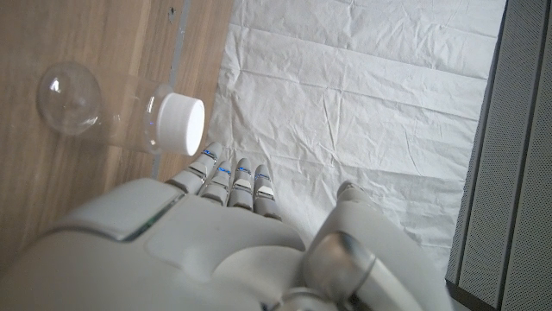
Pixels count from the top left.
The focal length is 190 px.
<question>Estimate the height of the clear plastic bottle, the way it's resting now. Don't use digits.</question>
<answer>Seventy-nine millimetres</answer>
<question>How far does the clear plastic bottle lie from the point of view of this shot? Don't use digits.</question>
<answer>One hundred thirteen millimetres</answer>
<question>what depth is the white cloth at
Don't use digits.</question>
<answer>Five hundred seventy-two millimetres</answer>
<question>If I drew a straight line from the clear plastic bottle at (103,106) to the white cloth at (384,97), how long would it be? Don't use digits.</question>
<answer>Six hundred forty-nine millimetres</answer>
